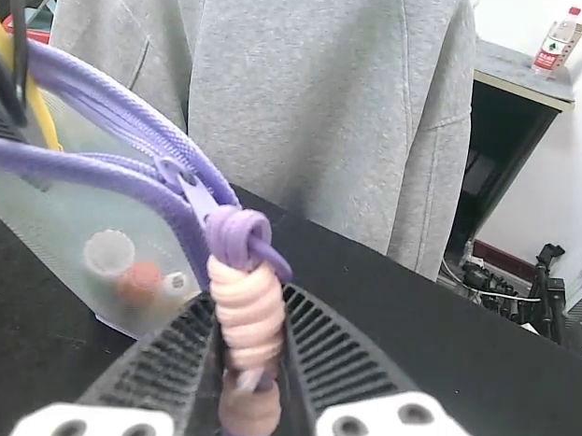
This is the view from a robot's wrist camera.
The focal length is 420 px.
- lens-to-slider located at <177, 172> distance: 13 centimetres.
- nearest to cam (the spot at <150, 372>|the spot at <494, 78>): The spot at <150, 372>.
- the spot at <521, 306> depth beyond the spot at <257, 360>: 130 centimetres.
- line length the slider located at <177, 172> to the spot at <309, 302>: 6 centimetres.
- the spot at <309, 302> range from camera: 12 centimetres.
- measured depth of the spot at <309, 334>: 10 centimetres.
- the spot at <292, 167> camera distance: 47 centimetres.
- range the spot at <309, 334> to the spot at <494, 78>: 141 centimetres.
